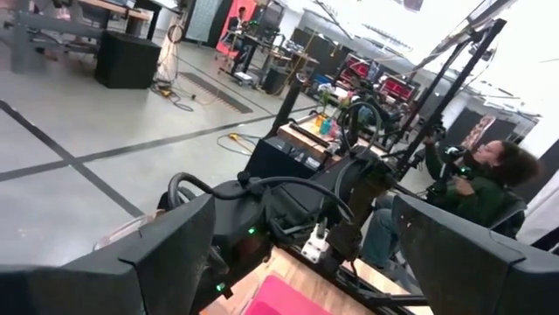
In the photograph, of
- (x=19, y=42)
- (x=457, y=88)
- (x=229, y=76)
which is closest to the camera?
(x=457, y=88)

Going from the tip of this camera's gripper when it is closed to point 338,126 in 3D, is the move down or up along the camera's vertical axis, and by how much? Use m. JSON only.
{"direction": "up", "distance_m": 0.288}

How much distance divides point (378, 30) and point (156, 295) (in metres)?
5.345

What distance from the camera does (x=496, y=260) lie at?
6.2 centimetres

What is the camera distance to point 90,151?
2.135 metres

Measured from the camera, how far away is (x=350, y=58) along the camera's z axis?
15.985ft

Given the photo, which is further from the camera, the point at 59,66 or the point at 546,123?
the point at 546,123

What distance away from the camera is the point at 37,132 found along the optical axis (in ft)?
6.751

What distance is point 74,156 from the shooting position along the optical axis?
201.4 centimetres

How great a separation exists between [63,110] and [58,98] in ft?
0.767

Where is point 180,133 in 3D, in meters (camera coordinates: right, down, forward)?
(-1.087, -0.286, 3.043)

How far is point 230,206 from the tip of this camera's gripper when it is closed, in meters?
0.186

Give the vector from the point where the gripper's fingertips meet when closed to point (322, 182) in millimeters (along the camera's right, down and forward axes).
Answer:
(52, 14, 315)

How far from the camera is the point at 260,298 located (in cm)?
61.3

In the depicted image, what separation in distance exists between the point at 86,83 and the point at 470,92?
5.377 meters

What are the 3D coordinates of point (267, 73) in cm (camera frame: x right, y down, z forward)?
(-26.4, -168.3, 548.2)

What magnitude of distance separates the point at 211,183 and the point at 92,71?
2.271 m

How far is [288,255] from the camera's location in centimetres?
78.0

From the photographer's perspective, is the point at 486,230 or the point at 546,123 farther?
the point at 546,123

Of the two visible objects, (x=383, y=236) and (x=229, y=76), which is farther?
(x=229, y=76)

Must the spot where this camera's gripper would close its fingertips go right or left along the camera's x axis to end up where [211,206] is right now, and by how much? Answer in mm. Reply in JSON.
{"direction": "left", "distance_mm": 35}

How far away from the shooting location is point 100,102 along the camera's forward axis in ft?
9.255

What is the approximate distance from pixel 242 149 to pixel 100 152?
153.0 cm

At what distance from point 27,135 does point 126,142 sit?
647mm

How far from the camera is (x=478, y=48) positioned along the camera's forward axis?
1474 millimetres

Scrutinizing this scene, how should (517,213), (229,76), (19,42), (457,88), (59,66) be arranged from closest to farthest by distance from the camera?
(457,88) → (517,213) → (19,42) → (59,66) → (229,76)

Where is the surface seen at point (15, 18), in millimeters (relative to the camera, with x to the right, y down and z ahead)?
(-2347, -1244, 2481)
